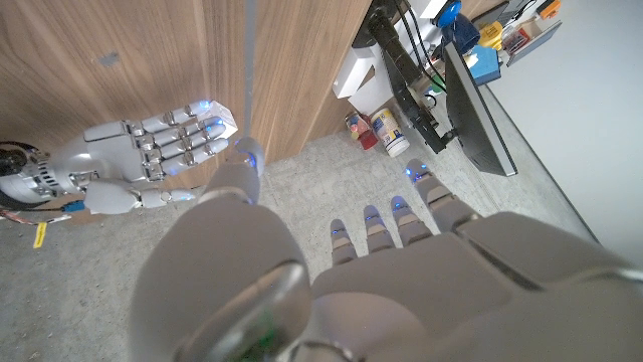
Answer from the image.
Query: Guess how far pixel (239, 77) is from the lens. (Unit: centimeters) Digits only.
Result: 46.7
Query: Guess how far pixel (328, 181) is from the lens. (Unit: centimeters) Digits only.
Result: 96.6
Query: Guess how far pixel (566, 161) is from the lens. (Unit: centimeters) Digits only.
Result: 157.9
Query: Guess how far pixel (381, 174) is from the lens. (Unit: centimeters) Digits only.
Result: 108.9
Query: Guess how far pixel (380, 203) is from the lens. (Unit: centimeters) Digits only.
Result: 101.9
